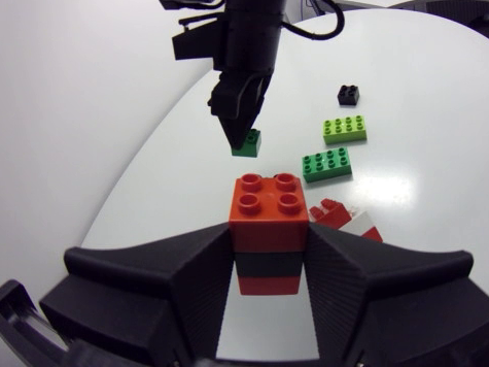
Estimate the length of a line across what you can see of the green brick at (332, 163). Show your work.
Real size ≈ 6.2 cm
Edge pixels: (303, 170), (349, 159)
Apparent size = √((349 − 303)² + (170 − 159)²) = 47 px
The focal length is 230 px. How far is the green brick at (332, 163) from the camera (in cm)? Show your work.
Depth = focal length × real size ÷ apparent size = 230 × 6.2 ÷ 47 = 30.3 cm
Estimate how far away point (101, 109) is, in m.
0.520
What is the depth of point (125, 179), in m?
0.555
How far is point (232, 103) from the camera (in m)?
0.170
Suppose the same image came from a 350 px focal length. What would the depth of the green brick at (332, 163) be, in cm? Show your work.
Depth = focal length × real size ÷ apparent size = 350 × 6.2 ÷ 47 = 46.2 cm
